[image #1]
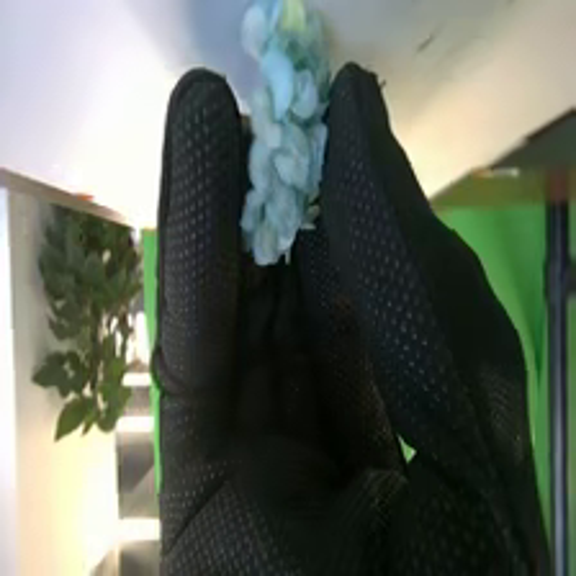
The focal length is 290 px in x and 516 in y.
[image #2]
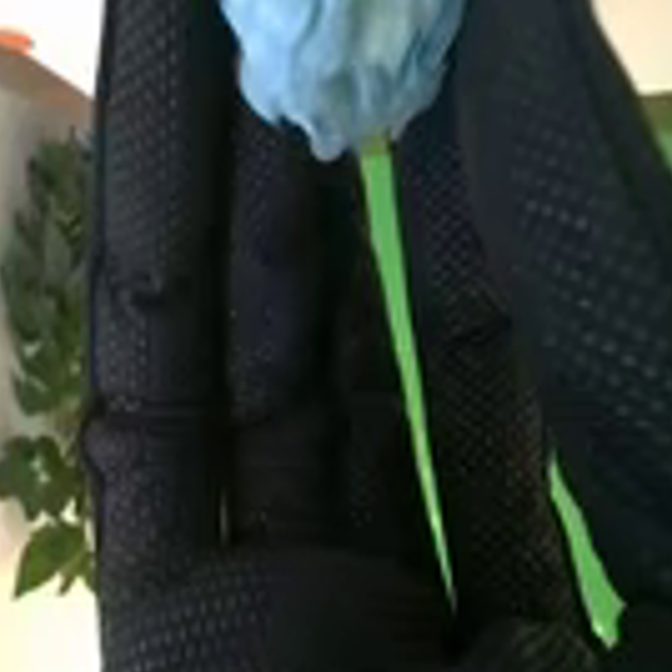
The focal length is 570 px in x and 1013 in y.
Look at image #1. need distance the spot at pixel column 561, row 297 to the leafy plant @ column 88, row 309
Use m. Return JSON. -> {"answer_m": 3.14}
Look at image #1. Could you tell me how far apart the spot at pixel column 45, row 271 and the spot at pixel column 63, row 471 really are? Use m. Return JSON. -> {"answer_m": 1.02}
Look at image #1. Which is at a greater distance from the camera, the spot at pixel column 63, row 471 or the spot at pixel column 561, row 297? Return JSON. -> {"answer": "spot at pixel column 63, row 471"}
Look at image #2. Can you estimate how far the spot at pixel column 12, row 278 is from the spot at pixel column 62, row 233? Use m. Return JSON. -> {"answer_m": 0.26}
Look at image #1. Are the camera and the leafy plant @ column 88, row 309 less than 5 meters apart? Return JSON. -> {"answer": true}
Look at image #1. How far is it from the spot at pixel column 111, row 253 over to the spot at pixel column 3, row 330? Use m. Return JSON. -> {"answer_m": 0.81}
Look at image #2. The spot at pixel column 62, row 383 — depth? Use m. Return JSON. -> {"answer_m": 2.87}
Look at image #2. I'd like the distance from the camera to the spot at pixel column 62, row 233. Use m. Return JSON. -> {"answer_m": 2.87}
